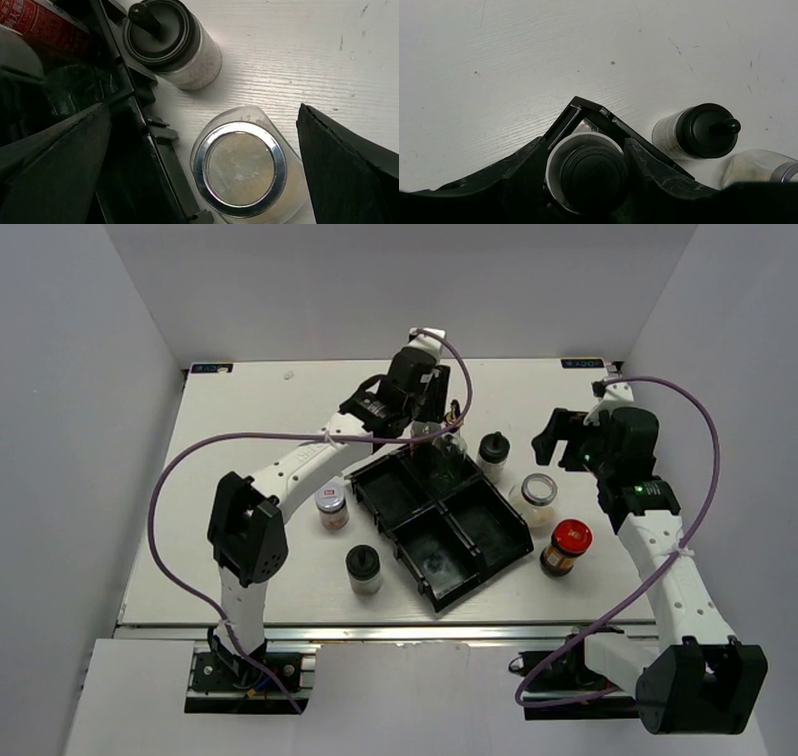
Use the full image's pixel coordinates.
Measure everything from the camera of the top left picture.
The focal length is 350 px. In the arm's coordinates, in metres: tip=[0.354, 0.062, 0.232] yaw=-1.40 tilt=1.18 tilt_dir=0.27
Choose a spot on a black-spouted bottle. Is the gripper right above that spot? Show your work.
Black-spouted bottle: pixel (168, 40)
Where the gripper would land: (245, 139)
Gap right in the picture ≈ -0.059 m
Gap up in the picture ≈ 0.079 m
Picture right, in the arm's axes = (cos(yaw), sin(yaw)) = (cos(-1.40), sin(-1.40)) = (0.170, -0.985)
Picture up, in the arm's axes = (-sin(yaw), cos(yaw)) = (0.985, 0.170)
Move = gap right · picture right + gap up · picture up = -0.059 · (0.170, -0.985) + 0.079 · (0.985, 0.170) = (0.068, 0.072) m
Target = tip + move = (0.354, 0.062) + (0.068, 0.072) = (0.422, 0.134) m
Length of the move = √(0.068² + 0.072²) = 0.099 m
Lined up (within 0.02 m)? 0.099 ≥ 0.02, so no
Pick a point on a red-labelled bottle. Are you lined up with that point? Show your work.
Red-labelled bottle: pixel (25, 16)
Where the gripper would land: (245, 139)
Gap right in the picture ≈ -0.159 m
Gap up in the picture ≈ 0.090 m
Picture right, in the arm's axes = (cos(yaw), sin(yaw)) = (cos(-1.40), sin(-1.40)) = (0.170, -0.985)
Picture up, in the arm's axes = (-sin(yaw), cos(yaw)) = (0.985, 0.170)
Move = gap right · picture right + gap up · picture up = -0.159 · (0.170, -0.985) + 0.090 · (0.985, 0.170) = (0.062, 0.172) m
Target = tip + move = (0.354, 0.062) + (0.062, 0.172) = (0.416, 0.234) m
Length of the move = √(0.062² + 0.172²) = 0.183 m
Lined up (within 0.02 m)? 0.183 ≥ 0.02, so no
